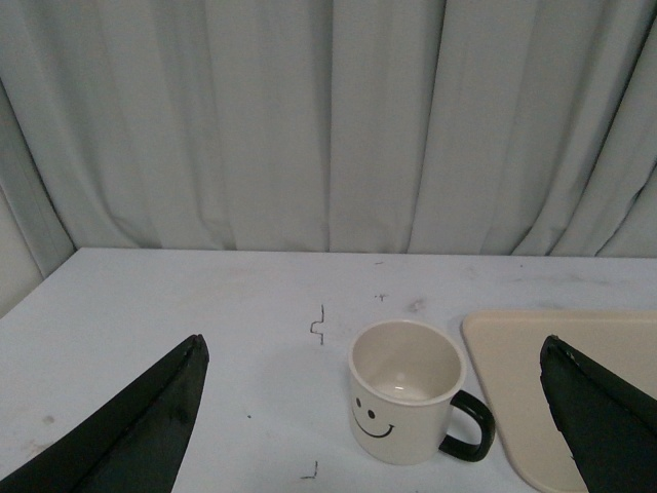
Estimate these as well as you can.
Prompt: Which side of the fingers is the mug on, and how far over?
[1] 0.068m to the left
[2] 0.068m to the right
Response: 2

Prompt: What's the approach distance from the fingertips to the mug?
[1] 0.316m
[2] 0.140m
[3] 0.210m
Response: 3

